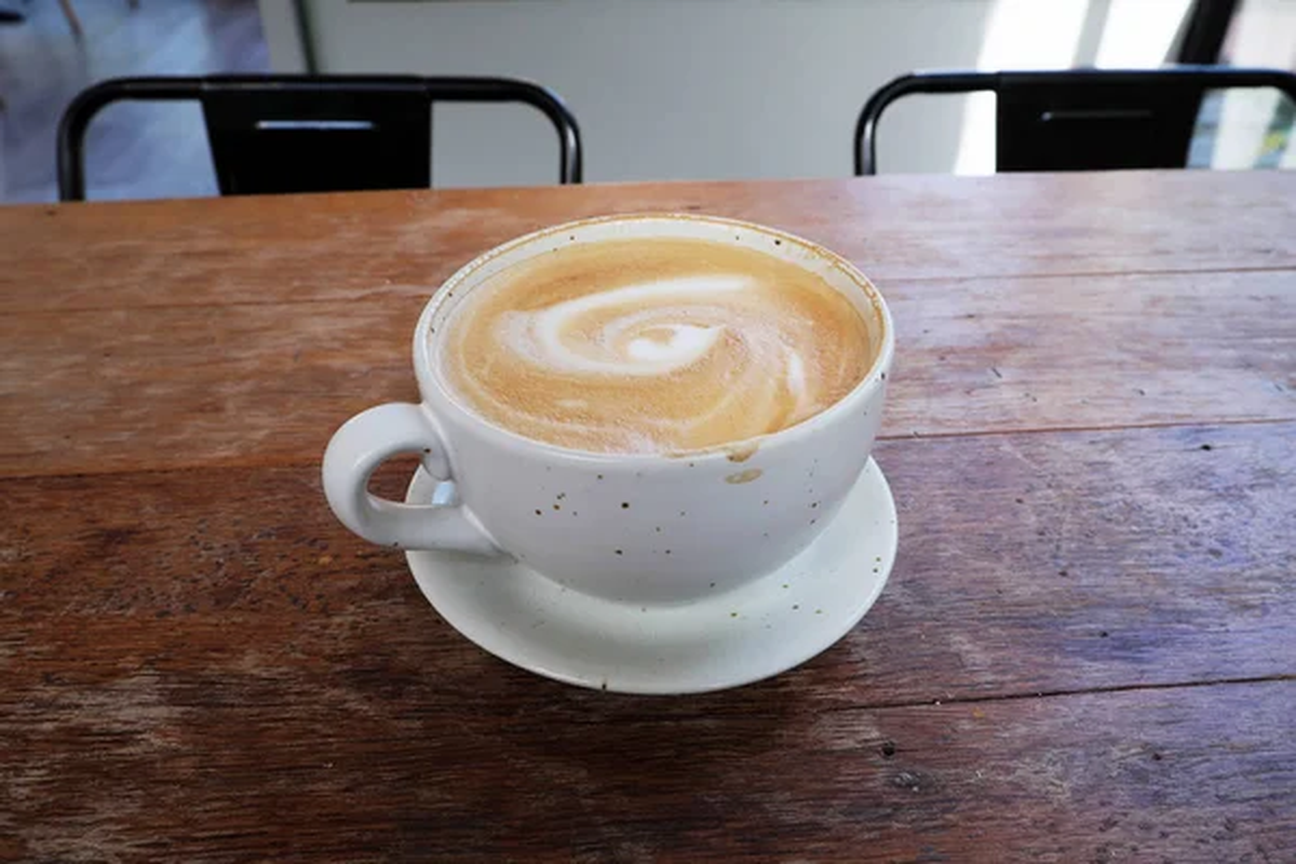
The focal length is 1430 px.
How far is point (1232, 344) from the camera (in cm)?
53.2
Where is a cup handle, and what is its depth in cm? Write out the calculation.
Location: (385, 513)
Endpoints: (344, 424), (478, 554)
Span in the image = √((478 - 344)² + (554 - 424)²) = 187 px
Physical span ≈ 4.9 cm
Depth = focal length · physical span / span in the image = 1430 · 4.9 / 187 = 37.5 cm
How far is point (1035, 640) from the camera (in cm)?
39.3
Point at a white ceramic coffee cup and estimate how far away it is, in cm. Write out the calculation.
Location: (614, 493)
Endpoints: (325, 484), (873, 433)
Span in the image = √((873 - 325)² + (484 - 433)²) = 550 px
Physical span ≈ 14.0 cm
Depth = focal length · physical span / span in the image = 1430 · 14.0 / 550 = 36.4 cm
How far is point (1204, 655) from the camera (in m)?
0.386
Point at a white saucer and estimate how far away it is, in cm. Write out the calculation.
Location: (683, 629)
Endpoints: (454, 625), (882, 586)
Span in the image = √((882 - 454)² + (625 - 586)²) = 430 px
Physical span ≈ 11.5 cm
Depth = focal length · physical span / span in the image = 1430 · 11.5 / 430 = 38.2 cm
